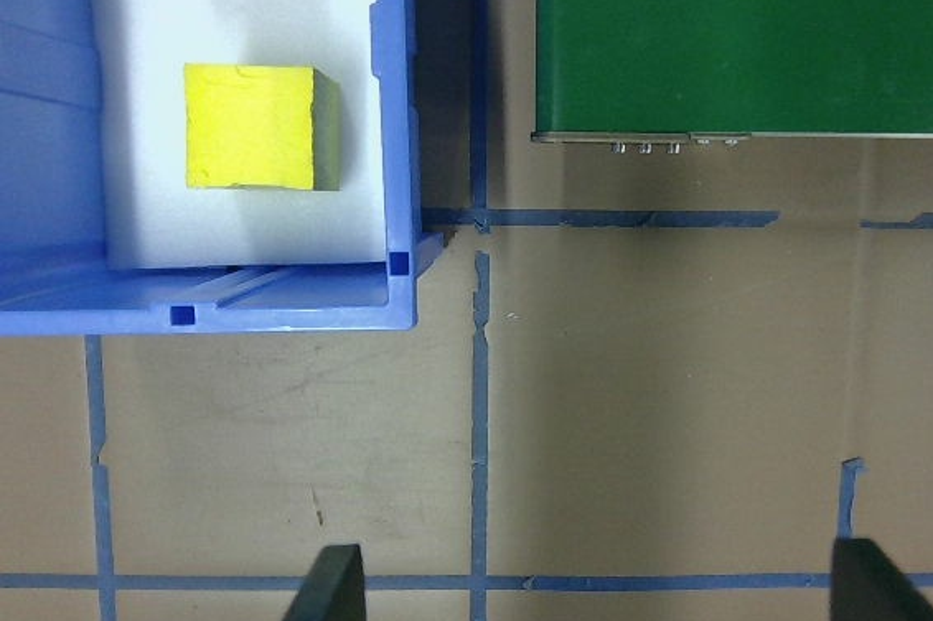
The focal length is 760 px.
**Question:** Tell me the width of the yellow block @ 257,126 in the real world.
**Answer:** 7.4 cm

